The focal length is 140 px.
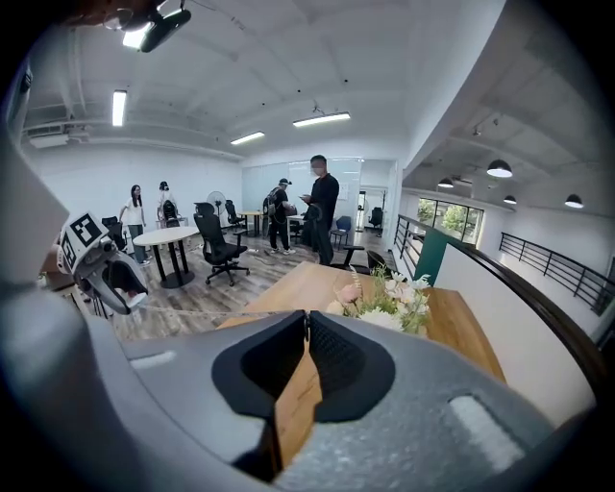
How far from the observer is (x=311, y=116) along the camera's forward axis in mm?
3196

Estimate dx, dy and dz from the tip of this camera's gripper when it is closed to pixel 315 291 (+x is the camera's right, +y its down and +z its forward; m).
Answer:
(0.045, 0.190, 0.559)

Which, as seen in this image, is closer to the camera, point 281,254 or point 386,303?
point 386,303

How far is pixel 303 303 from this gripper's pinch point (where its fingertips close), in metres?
0.523

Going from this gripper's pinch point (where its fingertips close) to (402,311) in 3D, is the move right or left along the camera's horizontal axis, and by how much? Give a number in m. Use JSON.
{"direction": "right", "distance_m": 0.137}

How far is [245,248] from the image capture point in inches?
83.52

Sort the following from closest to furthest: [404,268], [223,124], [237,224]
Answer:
1. [404,268]
2. [223,124]
3. [237,224]

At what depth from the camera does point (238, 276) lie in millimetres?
2108

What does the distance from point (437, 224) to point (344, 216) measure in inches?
188.15

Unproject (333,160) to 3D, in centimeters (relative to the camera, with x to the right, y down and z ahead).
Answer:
(70.2, -212.7, 357.5)

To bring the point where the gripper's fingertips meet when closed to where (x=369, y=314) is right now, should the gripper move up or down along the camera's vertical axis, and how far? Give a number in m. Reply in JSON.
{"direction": "down", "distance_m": 0.043}

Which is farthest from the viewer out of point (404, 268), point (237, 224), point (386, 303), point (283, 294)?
point (237, 224)

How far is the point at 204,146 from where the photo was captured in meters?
3.434

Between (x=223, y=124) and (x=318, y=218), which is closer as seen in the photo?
(x=318, y=218)

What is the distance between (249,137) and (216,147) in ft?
5.200

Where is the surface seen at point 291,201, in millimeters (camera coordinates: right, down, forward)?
(-491, -1201, 4354)

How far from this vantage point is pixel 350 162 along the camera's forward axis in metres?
3.418

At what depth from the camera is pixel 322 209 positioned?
49.00 inches

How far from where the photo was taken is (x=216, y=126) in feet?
11.404

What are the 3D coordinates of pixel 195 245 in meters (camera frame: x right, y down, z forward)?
(-2.885, 0.132, 3.204)

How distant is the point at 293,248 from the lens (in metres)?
3.522

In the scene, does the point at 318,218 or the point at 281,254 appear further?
the point at 281,254

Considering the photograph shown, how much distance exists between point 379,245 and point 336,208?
1.719 meters

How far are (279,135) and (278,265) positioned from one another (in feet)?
13.486

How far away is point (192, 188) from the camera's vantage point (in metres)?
3.594

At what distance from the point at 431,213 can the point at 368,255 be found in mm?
5922

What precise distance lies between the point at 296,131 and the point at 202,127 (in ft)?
9.616
